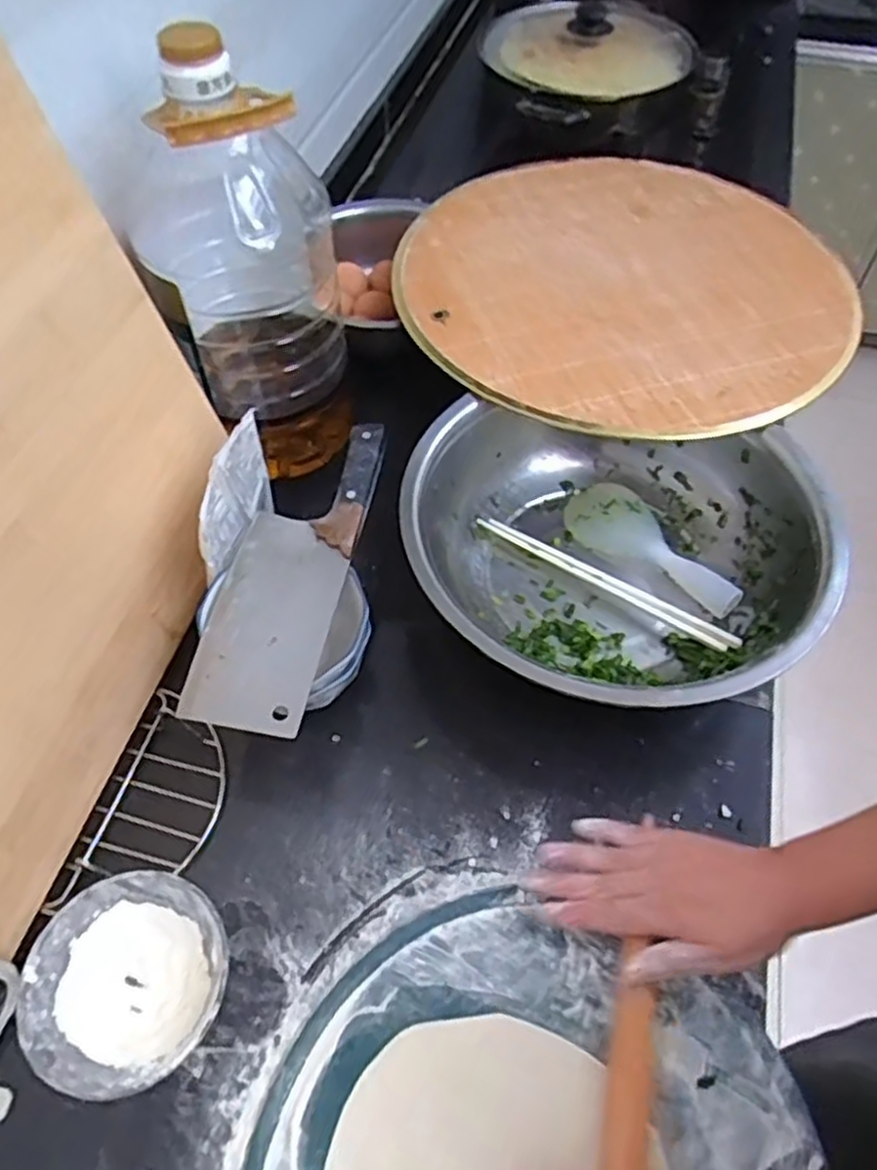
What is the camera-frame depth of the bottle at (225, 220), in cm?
63.3
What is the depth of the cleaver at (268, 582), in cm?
58.3
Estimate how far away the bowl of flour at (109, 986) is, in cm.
47.6
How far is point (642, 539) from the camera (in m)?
0.680
